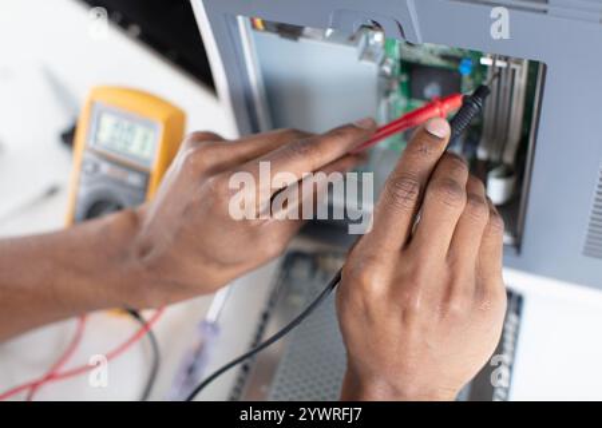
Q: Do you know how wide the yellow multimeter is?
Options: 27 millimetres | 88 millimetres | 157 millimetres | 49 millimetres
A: 88 millimetres
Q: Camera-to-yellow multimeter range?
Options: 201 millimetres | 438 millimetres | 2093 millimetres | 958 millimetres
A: 958 millimetres
